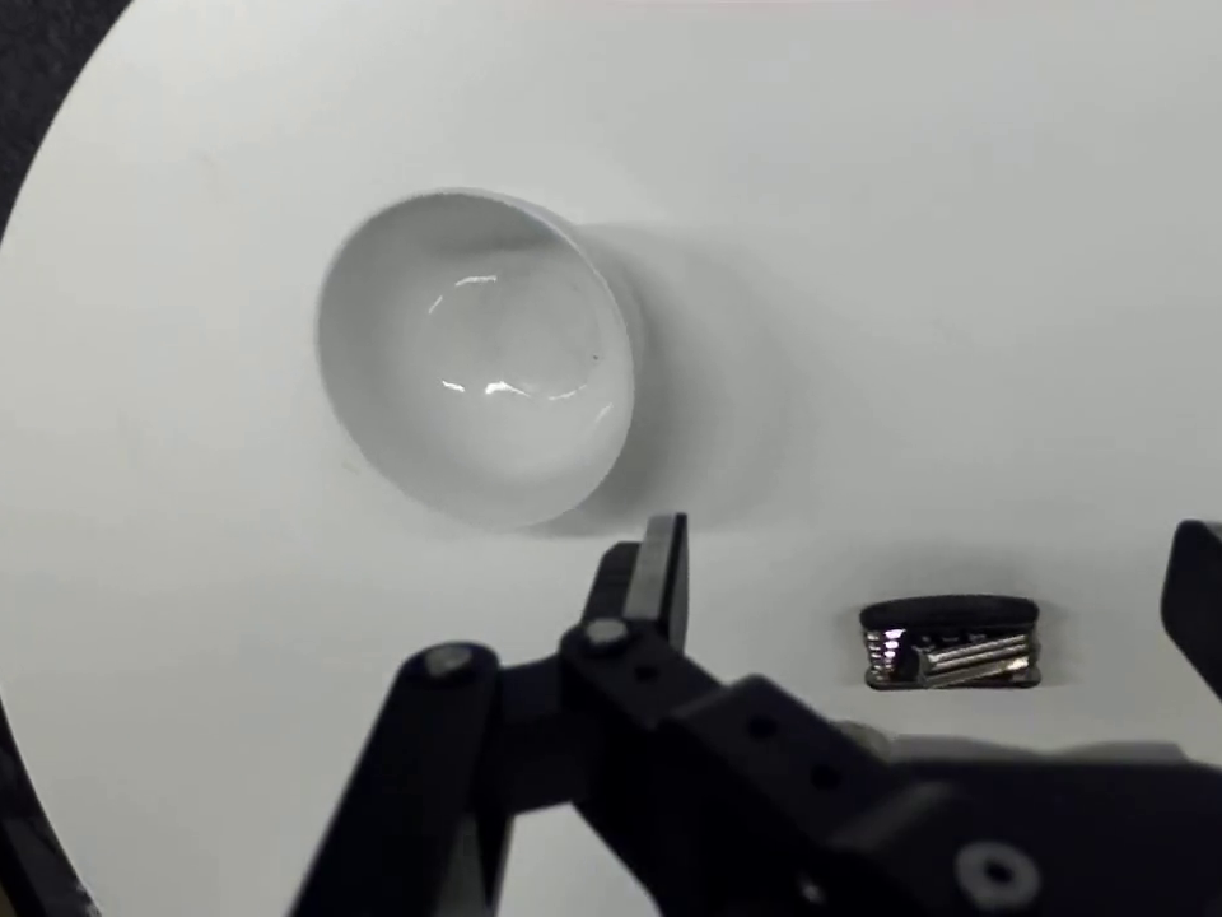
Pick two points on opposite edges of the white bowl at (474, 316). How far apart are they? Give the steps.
Physical span ≈ 14.3 cm
Edge pixels: (362, 450), (594, 265)
Span in pixels = √((594 − 362)² + (450 − 265)²) = 297 px
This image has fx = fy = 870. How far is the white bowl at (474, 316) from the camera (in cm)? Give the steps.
Depth = focal length × physical span / span in pixels = 870 × 14.3 / 297 = 41.9 cm
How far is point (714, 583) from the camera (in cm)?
48.5
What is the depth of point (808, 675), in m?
0.49
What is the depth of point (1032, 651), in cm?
43.8
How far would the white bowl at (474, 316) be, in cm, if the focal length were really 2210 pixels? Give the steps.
Depth = focal length × physical span / span in pixels = 2210 × 14.3 / 297 = 106.4 cm
